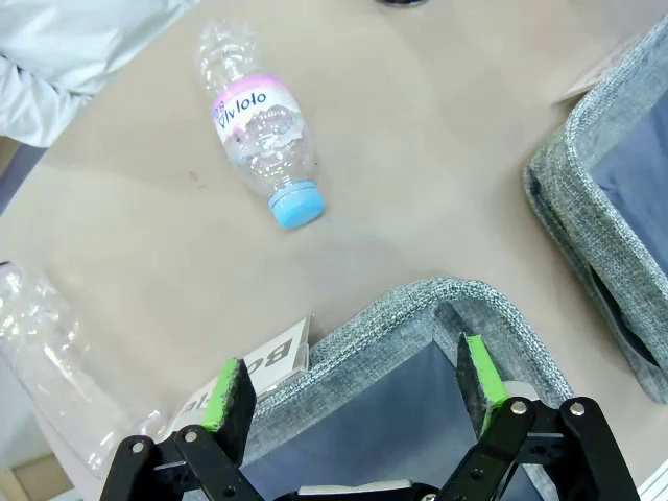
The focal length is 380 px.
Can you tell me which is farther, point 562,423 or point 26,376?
point 26,376

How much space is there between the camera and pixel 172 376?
26.1 cm

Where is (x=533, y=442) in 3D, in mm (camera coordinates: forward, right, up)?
(86, 55, -51)

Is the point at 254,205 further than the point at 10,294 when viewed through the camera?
No

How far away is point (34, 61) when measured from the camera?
0.322 m

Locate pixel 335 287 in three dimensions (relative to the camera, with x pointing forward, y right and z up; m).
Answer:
(0.250, 0.000, -0.020)

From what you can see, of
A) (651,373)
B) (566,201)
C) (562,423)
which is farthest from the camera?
(651,373)

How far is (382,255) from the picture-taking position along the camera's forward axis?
0.247 meters

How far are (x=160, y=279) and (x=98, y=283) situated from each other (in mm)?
68

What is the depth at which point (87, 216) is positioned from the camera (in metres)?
0.288

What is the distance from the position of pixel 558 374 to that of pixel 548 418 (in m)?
0.073

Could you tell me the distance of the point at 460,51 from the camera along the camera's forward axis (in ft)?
0.829

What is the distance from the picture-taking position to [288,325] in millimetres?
252

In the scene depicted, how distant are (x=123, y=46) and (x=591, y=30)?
0.527 metres

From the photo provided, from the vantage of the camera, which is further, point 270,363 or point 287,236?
point 287,236

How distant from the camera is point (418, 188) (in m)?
0.248

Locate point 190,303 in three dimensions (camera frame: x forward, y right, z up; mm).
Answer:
(264, -106, -34)

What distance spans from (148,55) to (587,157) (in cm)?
38.1

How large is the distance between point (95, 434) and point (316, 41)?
0.392 metres

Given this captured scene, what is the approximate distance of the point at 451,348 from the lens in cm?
23.0

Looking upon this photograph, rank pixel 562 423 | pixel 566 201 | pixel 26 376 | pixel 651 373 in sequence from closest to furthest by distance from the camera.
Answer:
1. pixel 562 423
2. pixel 566 201
3. pixel 651 373
4. pixel 26 376

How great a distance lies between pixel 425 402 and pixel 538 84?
24.8cm

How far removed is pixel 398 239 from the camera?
0.247 m
